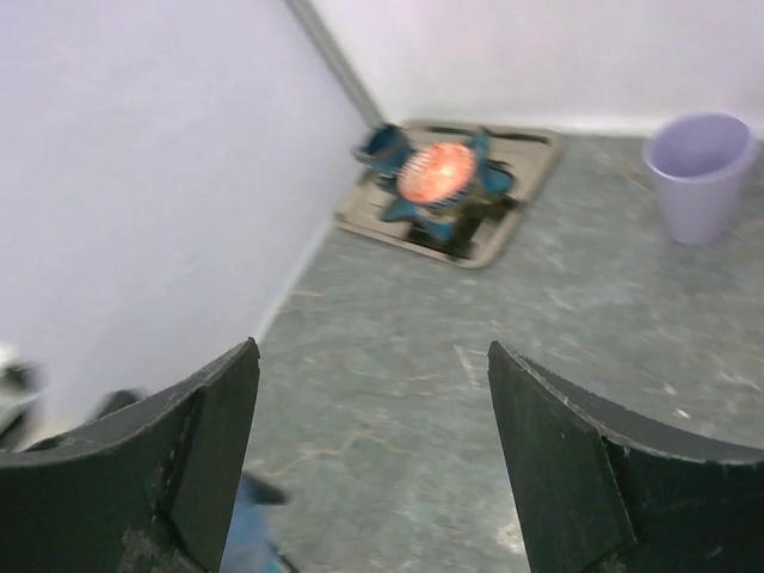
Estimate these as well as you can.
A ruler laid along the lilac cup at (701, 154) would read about 12.6 centimetres.
